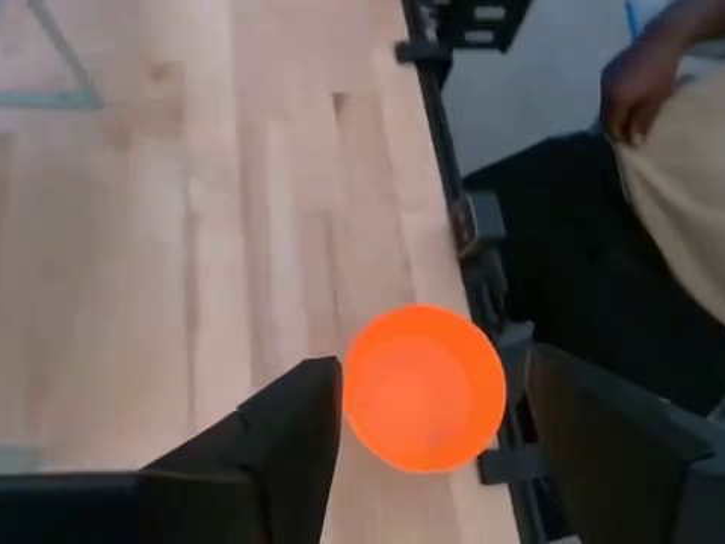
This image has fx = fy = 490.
Is the point at <172, 221> less than 220 millimeters away from where the picture was taken? Reply YES or NO. -> NO
Determine whether the point at <635, 485> or the point at <142, 319> is closer to the camera. -> point at <635, 485>
Tell me how far into the scene the point at <21, 363> sits, measured from the camera. Give it in mm. -> 379
is the point at <366, 250> closer than 700 millimeters to the camera
Reply YES or NO. -> YES
what is distance between the point at <635, 485> and the point at <97, 168>
Give it in mm. -> 489
Estimate how far from the lens the point at <97, 168> is. Give it in mm. -> 449
